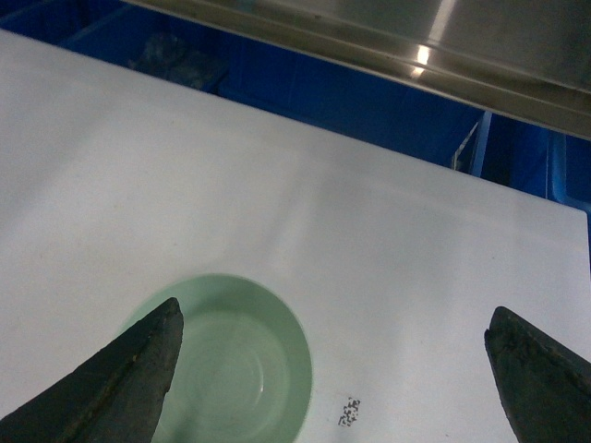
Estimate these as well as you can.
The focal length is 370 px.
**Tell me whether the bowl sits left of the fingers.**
Yes

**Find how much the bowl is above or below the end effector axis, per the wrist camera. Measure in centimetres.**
Down: 14.3 cm

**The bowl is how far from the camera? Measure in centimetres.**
26.2 cm

